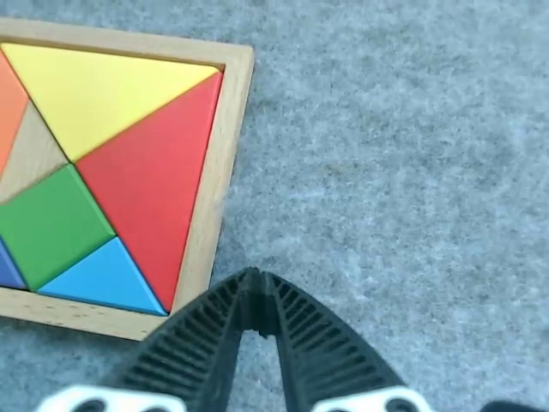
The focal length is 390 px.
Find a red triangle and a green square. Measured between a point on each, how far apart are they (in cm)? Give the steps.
Red triangle: pixel (141, 176), depth ≈ 14.5 cm
Green square: pixel (54, 223), depth ≈ 14.0 cm
Difference across the image ≈ 3.4 cm
Depth difference = 14.5 − 14.0 = 0.5 cm
Total distance = √(difference across the image² + depth difference²) = √(3.4² + 0.5²) = 3.4 cm
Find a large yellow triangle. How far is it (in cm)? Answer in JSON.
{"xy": [88, 94], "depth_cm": 15.3}
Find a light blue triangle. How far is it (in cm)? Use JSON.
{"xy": [107, 279], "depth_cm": 13.5}
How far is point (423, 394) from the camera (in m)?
0.13
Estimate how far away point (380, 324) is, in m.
0.14
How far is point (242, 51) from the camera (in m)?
0.16
